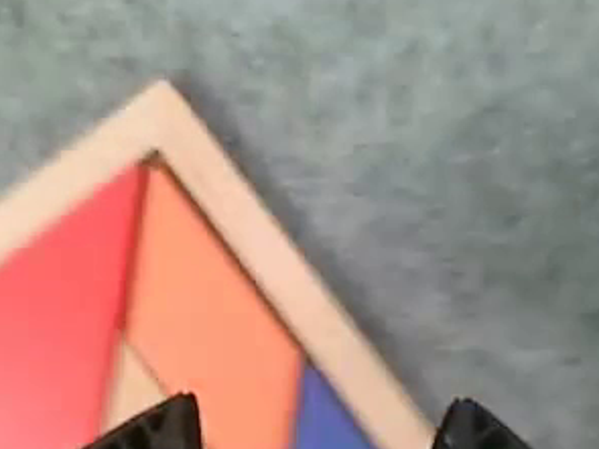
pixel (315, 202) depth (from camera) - 191 mm
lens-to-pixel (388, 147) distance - 191 mm
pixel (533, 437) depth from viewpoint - 191 mm
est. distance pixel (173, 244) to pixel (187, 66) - 37 mm
